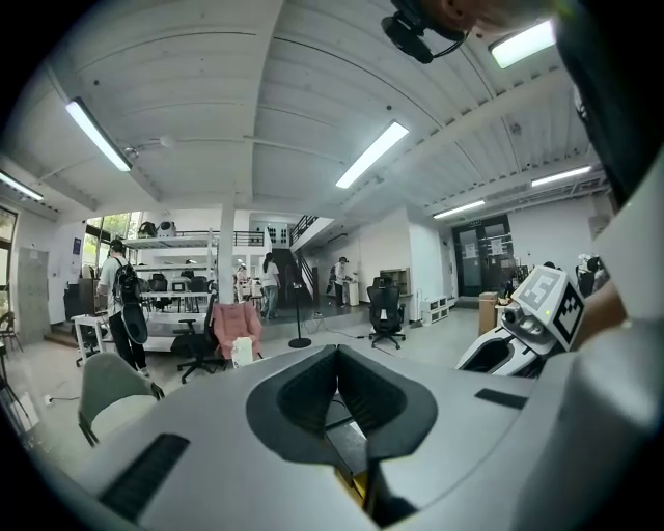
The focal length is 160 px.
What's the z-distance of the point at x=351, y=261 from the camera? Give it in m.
It's about 5.16 metres away.

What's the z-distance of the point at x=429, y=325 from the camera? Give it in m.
It's about 3.08 metres away.

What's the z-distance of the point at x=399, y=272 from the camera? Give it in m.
It's about 3.59 metres away.

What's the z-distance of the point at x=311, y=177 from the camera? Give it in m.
It's about 2.45 metres away.

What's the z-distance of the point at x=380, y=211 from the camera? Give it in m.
It's about 3.91 metres away.

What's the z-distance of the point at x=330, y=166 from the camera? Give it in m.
It's about 2.19 metres away.

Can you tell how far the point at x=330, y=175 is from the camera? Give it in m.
Maybe 2.42 metres.

